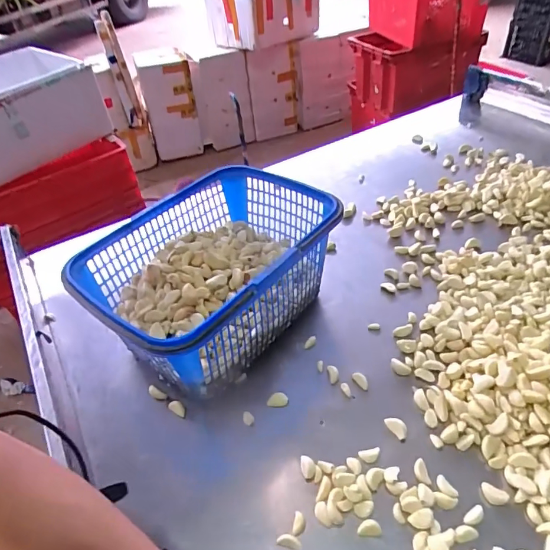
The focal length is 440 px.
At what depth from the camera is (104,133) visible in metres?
1.739

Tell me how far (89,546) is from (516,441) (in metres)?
0.432

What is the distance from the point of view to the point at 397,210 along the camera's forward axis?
2.734ft

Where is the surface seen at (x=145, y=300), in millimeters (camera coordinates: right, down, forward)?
(-177, 34, 596)

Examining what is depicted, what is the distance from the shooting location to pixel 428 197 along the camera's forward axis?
854 mm

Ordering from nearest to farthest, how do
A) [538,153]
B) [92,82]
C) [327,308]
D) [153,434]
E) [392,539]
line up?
[392,539] → [153,434] → [327,308] → [538,153] → [92,82]

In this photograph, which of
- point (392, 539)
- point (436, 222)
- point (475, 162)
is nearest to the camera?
point (392, 539)

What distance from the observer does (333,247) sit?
78.2 centimetres

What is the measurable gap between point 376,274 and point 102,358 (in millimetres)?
441

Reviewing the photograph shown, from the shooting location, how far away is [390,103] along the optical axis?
260.8 cm

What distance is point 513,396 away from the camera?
49.4 cm

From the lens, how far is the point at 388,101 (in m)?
2.572

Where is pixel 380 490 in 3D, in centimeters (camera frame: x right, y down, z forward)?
(11.3, 23.0, 46.7)

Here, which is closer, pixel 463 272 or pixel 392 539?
pixel 392 539

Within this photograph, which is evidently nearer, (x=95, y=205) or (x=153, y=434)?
(x=153, y=434)

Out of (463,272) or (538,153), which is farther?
(538,153)

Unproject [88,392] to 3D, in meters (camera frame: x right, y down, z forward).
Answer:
(-0.254, 0.160, 0.594)

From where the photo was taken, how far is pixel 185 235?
678 mm

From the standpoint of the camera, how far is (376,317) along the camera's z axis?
2.132 ft

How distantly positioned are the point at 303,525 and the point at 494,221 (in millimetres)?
622

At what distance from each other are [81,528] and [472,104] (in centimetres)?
127.2

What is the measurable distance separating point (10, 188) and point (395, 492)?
170.1cm

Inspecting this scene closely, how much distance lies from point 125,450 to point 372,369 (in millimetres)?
327
